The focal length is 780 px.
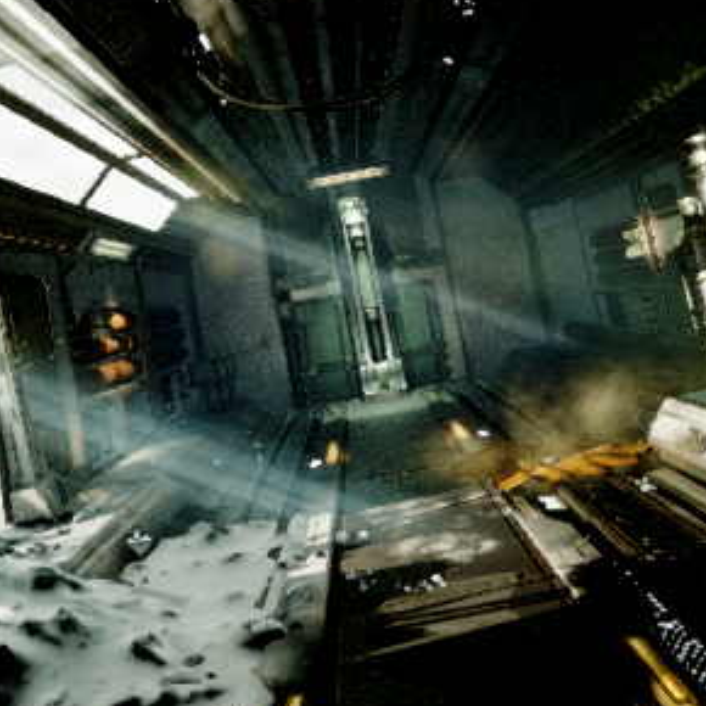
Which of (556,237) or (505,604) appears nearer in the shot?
(505,604)

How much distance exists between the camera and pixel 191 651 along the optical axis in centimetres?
493

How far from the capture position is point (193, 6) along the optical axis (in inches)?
235

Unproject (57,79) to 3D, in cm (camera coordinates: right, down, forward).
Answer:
(-231, -213, 571)

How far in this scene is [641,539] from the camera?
5691mm

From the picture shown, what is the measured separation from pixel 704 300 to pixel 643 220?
5.35 metres

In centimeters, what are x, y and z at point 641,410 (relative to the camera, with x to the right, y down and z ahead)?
(306, 54, 863)

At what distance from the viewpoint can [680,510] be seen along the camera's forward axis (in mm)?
6198

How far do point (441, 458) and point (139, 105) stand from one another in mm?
5209

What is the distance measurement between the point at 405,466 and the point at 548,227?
27.2ft

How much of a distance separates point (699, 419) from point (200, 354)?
1073 cm

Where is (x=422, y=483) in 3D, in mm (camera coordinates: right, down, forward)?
(702, 1265, 8406)

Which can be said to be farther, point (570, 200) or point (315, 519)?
point (570, 200)

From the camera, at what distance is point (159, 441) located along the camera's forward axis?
11696 mm

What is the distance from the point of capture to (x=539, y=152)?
1193 centimetres

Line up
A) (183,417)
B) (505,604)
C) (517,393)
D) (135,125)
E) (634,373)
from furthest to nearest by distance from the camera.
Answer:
(183,417) → (517,393) → (634,373) → (135,125) → (505,604)

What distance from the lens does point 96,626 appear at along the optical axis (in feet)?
16.3

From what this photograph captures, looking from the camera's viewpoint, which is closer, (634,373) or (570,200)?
(634,373)

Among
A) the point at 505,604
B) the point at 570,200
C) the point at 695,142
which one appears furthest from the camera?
the point at 570,200

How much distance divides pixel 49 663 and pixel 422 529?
321 cm

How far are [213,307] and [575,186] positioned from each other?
757 cm

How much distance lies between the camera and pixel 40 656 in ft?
15.0

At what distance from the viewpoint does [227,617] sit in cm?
552
